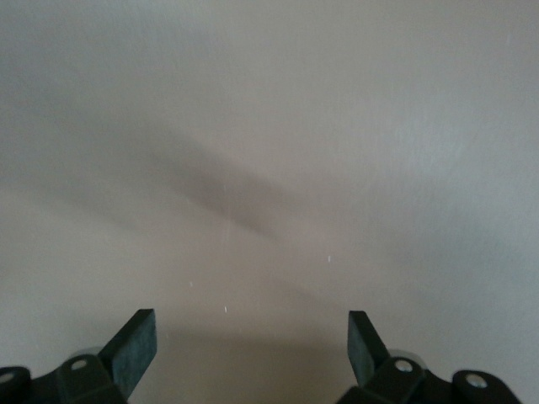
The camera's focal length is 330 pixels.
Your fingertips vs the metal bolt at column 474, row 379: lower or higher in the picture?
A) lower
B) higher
B) higher
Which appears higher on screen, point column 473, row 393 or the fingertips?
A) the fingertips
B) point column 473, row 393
A) the fingertips
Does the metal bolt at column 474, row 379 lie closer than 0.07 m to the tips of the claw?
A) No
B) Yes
A) No
